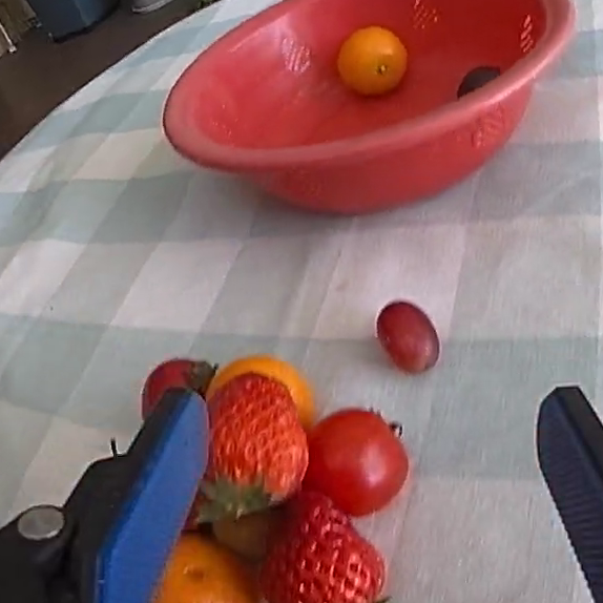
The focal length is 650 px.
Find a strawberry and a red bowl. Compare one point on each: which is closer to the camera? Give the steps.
Strawberry: at (321, 573), depth ~ 14.5 cm
Red bowl: at (263, 108), depth ~ 34.7 cm
Depths: 14.5 < 34.7
Answer: strawberry
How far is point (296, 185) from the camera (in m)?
0.254
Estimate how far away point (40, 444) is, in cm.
24.3
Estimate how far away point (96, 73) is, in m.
2.037
